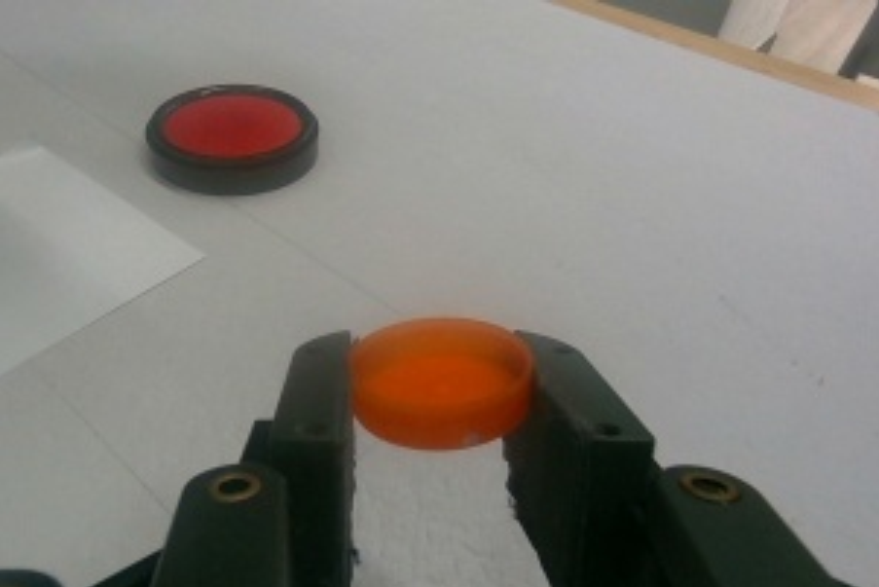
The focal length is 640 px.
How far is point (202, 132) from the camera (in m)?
0.252
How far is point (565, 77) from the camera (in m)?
0.335
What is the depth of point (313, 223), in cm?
23.4
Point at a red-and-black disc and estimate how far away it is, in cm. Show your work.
Location: (232, 132)
Opposite edges: (147, 140), (316, 140)
Span in pixels = 316 - 147 = 169 px
True span: about 6.6 cm
Distance = focal length * true span / span in pixels = 640 * 6.6 / 169 = 25.0 cm
